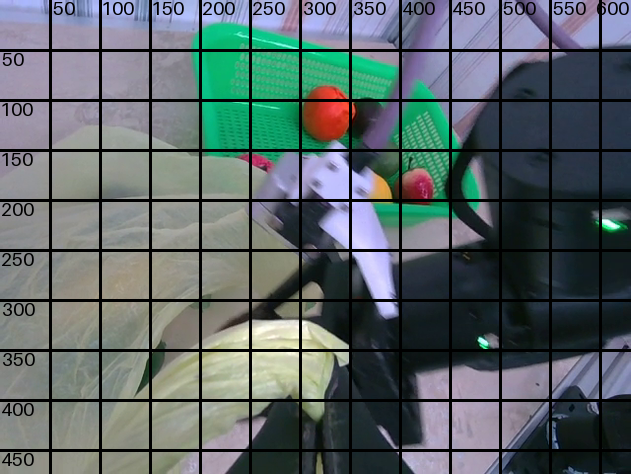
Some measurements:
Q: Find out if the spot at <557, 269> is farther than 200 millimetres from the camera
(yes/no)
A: no
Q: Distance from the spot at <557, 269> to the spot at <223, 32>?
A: A string stretched from the spot at <223, 32> to the spot at <557, 269> would measure 453 millimetres.
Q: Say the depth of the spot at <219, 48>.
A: The spot at <219, 48> is at a depth of 461 millimetres.
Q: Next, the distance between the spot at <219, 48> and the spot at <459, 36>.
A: In the real scene, the spot at <219, 48> and the spot at <459, 36> are separated by 558 millimetres, point to point.
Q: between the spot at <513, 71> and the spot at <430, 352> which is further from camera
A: In terms of distance to the camera, between the spot at <513, 71> and the spot at <430, 352> the larger belongs to the spot at <430, 352>.
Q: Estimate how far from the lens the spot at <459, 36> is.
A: In this image, the depth of the spot at <459, 36> is roughly 783 millimetres.
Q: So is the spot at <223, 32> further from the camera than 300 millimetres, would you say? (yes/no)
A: yes
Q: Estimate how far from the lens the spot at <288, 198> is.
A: The camera sees the spot at <288, 198> at a depth of 151 millimetres.
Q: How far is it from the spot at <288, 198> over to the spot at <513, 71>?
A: The vector from the spot at <288, 198> to the spot at <513, 71> has a length of 89 millimetres.
